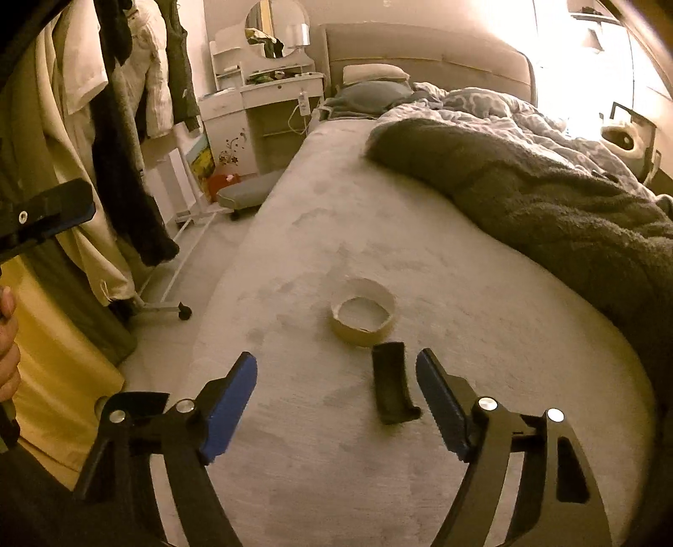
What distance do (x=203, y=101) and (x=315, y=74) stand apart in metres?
0.683

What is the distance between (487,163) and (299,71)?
5.263ft

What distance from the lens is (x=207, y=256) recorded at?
3.354ft

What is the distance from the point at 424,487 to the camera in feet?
0.331

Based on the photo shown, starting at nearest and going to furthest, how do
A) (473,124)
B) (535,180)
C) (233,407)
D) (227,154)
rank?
(233,407), (535,180), (473,124), (227,154)

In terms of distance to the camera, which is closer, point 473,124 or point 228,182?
point 473,124

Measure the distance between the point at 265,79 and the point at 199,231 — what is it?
102.1 cm

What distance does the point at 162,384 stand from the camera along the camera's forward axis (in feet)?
1.969

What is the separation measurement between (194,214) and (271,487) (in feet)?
4.684

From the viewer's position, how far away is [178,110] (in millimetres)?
689

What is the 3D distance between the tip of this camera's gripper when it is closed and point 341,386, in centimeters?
3.8

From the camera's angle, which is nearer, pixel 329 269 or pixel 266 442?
pixel 266 442

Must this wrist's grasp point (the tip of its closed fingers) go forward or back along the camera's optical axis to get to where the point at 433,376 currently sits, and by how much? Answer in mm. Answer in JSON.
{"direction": "back", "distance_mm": 38}

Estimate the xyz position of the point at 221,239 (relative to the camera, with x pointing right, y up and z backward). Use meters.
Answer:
(-0.532, 0.205, -1.110)

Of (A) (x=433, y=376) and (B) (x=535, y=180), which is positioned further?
(B) (x=535, y=180)

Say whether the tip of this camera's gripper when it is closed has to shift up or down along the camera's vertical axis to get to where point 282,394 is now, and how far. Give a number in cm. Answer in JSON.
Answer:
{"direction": "down", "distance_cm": 3.5}

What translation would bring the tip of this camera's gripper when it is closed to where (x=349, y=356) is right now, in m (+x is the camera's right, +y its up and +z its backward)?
(0.008, -0.013, -0.041)

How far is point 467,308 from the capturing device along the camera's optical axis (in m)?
0.188

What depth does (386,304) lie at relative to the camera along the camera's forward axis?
19.2cm

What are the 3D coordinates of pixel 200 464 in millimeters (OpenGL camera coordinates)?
(-35, -46, -47)

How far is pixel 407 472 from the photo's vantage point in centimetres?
10.9

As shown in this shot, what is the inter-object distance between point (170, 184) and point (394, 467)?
58.28 inches

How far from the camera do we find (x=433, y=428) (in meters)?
0.127

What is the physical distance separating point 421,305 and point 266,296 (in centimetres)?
13.2

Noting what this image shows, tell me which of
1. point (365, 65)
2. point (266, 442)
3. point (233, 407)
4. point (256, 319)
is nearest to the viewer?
point (233, 407)

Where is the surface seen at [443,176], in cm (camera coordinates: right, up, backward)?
(14.1, 14.0, -29.9)

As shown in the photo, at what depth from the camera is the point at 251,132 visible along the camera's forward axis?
133.8 cm
